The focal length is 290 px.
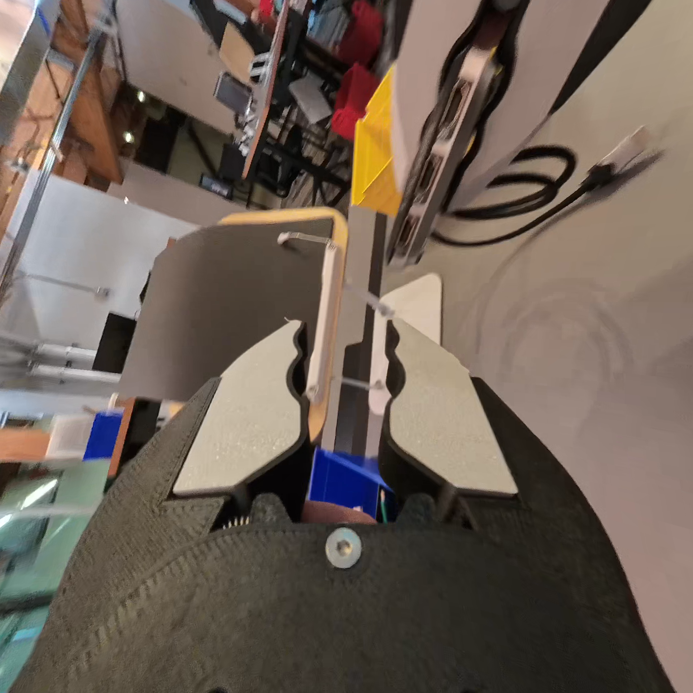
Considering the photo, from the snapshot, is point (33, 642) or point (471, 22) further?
point (33, 642)

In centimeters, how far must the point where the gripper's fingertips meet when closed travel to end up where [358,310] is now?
51.5

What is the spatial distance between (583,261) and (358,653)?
0.357m

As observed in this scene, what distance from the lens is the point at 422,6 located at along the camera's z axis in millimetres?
118

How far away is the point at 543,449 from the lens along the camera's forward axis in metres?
0.070

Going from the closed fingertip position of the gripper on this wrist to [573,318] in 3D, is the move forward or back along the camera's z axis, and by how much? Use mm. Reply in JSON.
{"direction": "forward", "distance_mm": 138}

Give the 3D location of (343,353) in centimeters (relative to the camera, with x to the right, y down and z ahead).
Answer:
(-0.7, 1.7, 67.4)

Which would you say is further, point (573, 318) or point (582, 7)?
point (573, 318)

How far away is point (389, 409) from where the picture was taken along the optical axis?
0.081 m

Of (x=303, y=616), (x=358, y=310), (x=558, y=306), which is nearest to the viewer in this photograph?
(x=303, y=616)

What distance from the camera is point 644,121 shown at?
0.261 metres

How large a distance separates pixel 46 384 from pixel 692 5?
16.170ft

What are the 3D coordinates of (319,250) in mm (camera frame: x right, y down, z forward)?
(-37, -133, 403)

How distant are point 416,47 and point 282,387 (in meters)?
0.155

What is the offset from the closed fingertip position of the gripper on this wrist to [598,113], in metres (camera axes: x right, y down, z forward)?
(0.257, -0.228, 0.154)

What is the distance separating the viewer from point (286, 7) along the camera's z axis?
2.106 metres

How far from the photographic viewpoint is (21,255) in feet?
11.253

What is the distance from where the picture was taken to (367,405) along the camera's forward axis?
1.811 ft

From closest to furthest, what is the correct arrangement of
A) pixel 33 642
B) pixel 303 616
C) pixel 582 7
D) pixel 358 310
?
pixel 303 616, pixel 582 7, pixel 358 310, pixel 33 642

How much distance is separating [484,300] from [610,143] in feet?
0.601

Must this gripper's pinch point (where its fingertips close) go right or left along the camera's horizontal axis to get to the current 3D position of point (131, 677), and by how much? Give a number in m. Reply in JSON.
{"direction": "left", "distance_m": 0.028}

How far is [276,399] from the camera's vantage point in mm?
84

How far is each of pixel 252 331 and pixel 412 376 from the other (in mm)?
348

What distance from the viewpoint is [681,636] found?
191mm

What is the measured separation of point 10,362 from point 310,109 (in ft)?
13.186

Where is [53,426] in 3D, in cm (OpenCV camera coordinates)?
(-123.4, 33.8, 122.4)

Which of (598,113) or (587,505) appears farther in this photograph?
(598,113)
